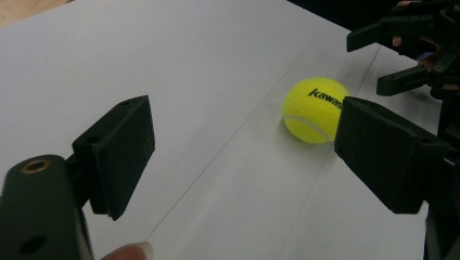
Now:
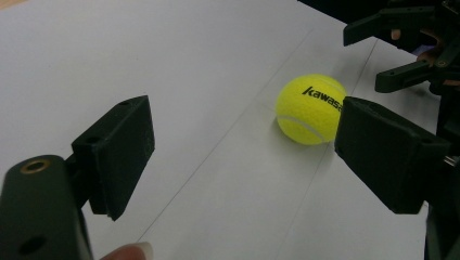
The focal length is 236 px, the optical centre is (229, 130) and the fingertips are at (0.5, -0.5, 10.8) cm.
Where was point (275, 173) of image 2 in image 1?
[281, 171]
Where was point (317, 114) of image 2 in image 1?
[322, 114]
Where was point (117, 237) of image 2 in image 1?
[125, 236]
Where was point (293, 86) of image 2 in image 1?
[299, 88]
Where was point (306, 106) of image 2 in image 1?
[312, 107]
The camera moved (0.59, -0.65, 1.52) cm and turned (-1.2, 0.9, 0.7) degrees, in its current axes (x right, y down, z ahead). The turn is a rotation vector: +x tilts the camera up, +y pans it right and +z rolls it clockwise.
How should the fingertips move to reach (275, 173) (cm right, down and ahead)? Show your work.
Match in image 1: (281, 171)
Lens distortion: small
Corrected for the turn = (281, 171) rotated by (1.2, -0.9, -0.7) degrees = (277, 165)
Disparity in y = 165 - 173 = -8 px, too small to triangulate
Estimated depth: about 21.8 cm
Right of the camera = (x - centre x) * depth / focal length = (275 - 229) * 21.8 / 236 = 4.2 cm
Down from the camera = (y - centre y) * depth / focal length = (173 - 130) * 21.8 / 236 = 4.0 cm
From the fingertips = (right, down, depth) - fingertips = (4.2, 4.0, 21.8) - (0.5, -0.5, 10.8) = (3.7, 4.5, 11.0) cm
Between the fingers? no
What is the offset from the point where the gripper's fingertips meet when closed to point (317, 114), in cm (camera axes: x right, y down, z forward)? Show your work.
Match in image 1: (322, 114)
Lens distortion: small
Corrected for the turn = (322, 114) rotated by (1.2, -0.9, -0.7) degrees = (318, 108)
Disparity in y = 108 - 114 = -6 px, too small to triangulate
Estimated depth: about 19.4 cm
Right of the camera = (x - centre x) * depth / focal length = (317 - 229) * 19.4 / 236 = 7.2 cm
Down from the camera = (y - centre y) * depth / focal length = (114 - 130) * 19.4 / 236 = -1.3 cm
From the fingertips = (right, down, depth) - fingertips = (7.2, -1.3, 19.4) - (0.5, -0.5, 10.8) = (6.7, -0.8, 8.6) cm
Between the fingers? no
